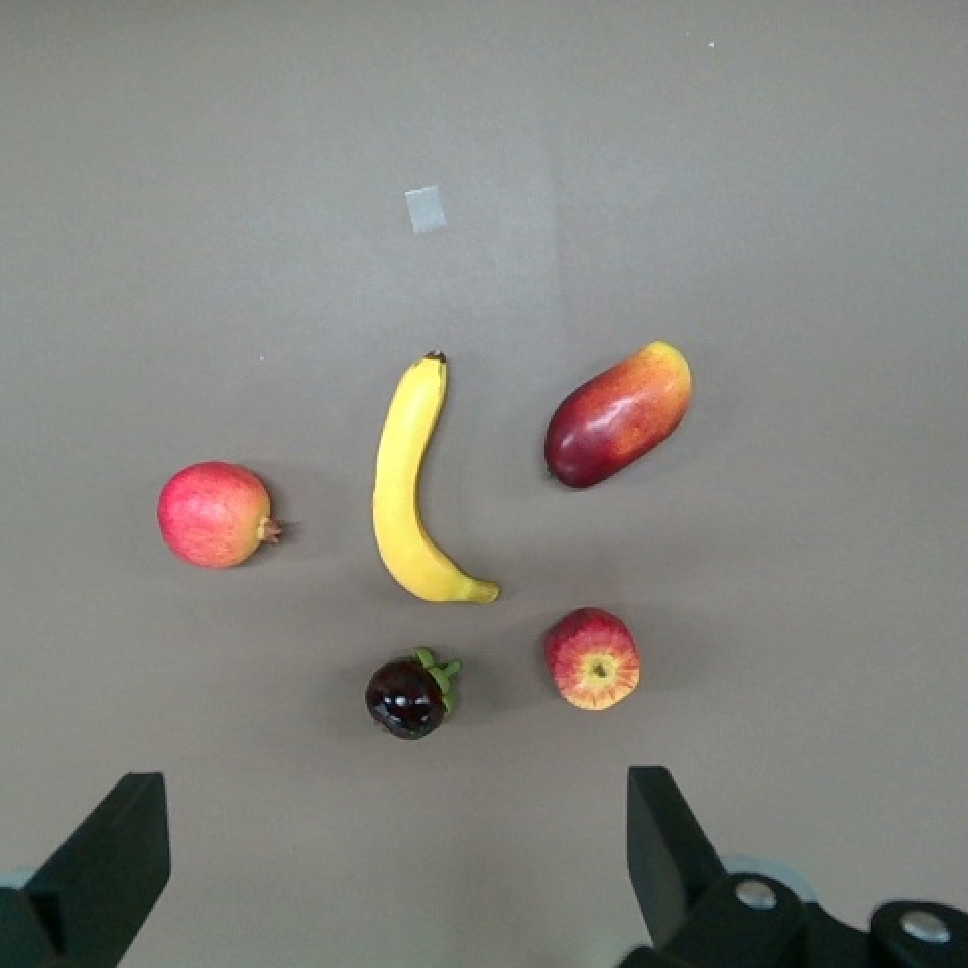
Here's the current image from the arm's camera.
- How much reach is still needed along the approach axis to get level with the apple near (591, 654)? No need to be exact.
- ~37 cm.
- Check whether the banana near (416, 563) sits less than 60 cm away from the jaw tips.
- Yes.
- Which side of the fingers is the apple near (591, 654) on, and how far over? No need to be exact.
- Right by 11 cm.
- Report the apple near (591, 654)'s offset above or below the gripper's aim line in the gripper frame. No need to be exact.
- Down by 8 cm.
